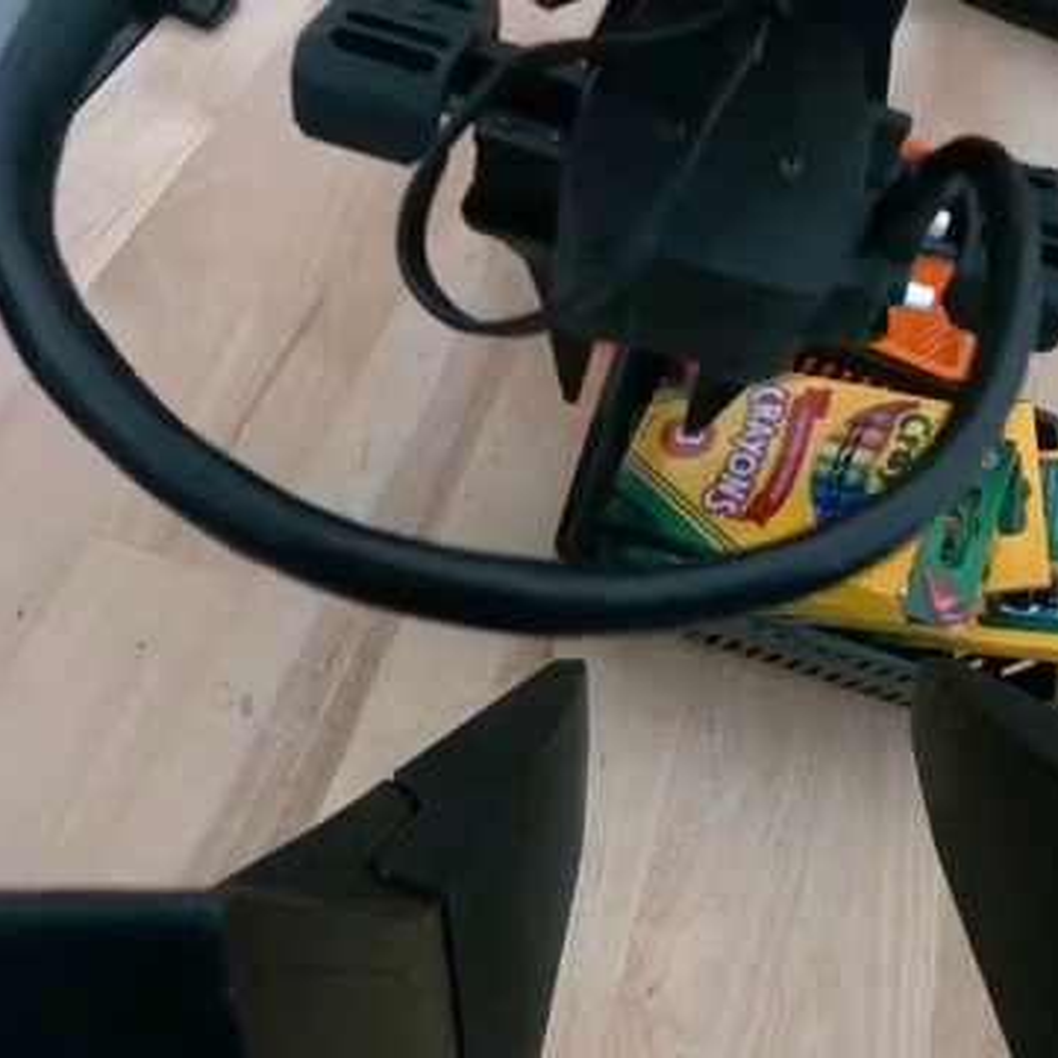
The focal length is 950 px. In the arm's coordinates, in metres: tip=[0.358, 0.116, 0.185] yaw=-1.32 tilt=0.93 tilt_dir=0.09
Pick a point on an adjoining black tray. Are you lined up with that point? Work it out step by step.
Adjoining black tray: at (844, 659)
Where the gripper would land if it went straight down: (559, 941)
Gap right in the image ≈ 0.081 m
Gap up in the image ≈ 0.080 m
Image right, in the arm's axes = (cos(yaw), sin(yaw)) = (cos(-1.32), sin(-1.32)) = (0.248, -0.969)
Image up, in the arm's axes = (-sin(yaw), cos(yaw)) = (0.969, 0.248)
Move = gap right × image right + gap up × image up = 0.081 × (0.248, -0.969) + 0.080 × (0.969, 0.248) = (0.098, -0.059) m
Goal = tip + move = (0.358, 0.116) + (0.098, -0.059) = (0.456, 0.057) m
Length of the move = √(0.098² + (-0.059)²) = 0.114 m
Lined up (within 0.02 m)? 0.114 ≥ 0.02, so no
